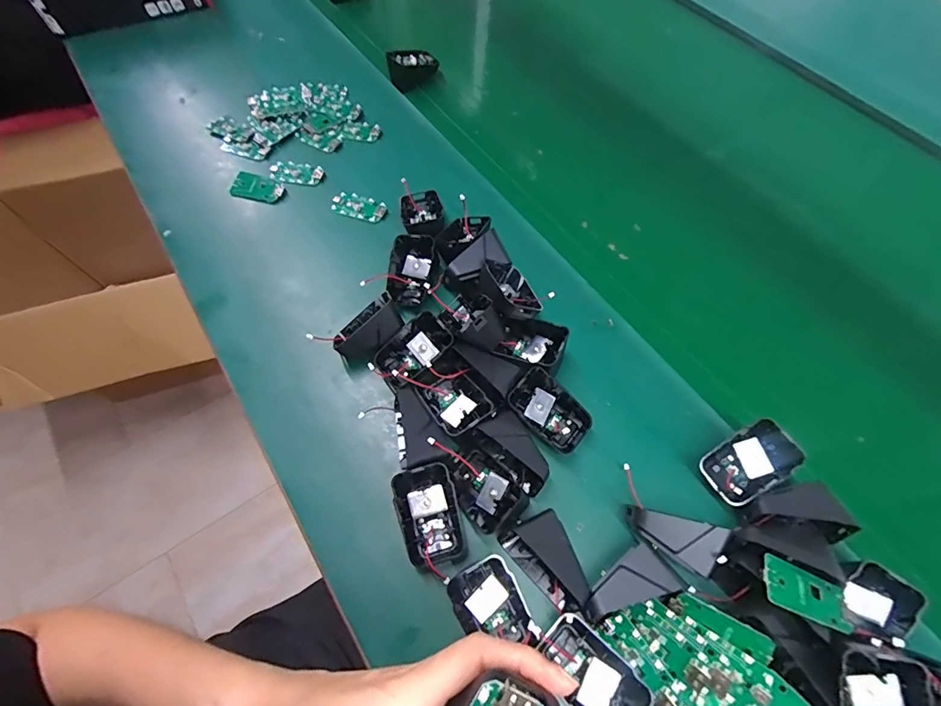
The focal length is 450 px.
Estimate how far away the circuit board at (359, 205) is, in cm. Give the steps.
Endpoints: (331, 199), (387, 214)
Physical size ≈ 6.6 cm
Size in the image = sqrt((387 - 331)^2 + (214 - 199)^2) = 58 px
Depth = focal length * physical size / size in the image = 450 * 6.6 / 58 = 51.2 cm
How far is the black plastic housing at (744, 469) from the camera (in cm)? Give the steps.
Endpoints: (711, 491), (792, 439)
Physical size ≈ 7.7 cm
Size in the image = sqrt((792 - 711)^2 + (491 - 439)^2) = 96 px
Depth = focal length * physical size / size in the image = 450 * 7.7 / 96 = 36.1 cm
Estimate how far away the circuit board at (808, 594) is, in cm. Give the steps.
Endpoints: (763, 581), (852, 623)
Physical size ≈ 6.5 cm
Size in the image = sqrt((852 - 763)^2 + (623 - 581)^2) = 98 px
Depth = focal length * physical size / size in the image = 450 * 6.5 / 98 = 29.8 cm
